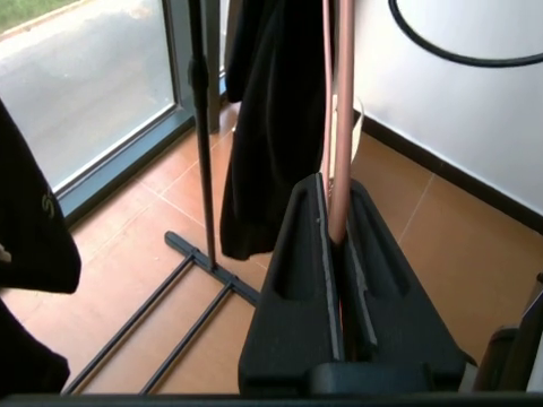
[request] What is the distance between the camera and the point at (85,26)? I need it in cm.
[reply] The point at (85,26) sits about 106.8 cm away.
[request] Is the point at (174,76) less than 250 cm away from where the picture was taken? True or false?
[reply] true
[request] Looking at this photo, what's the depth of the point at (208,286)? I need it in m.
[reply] Roughly 1.184 m.
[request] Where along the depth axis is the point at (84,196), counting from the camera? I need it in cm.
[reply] Looks like 128.7 cm.
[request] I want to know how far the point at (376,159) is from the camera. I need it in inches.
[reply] About 60.6 in.
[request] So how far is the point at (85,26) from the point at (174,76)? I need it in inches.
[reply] Straight line: 16.0 in.
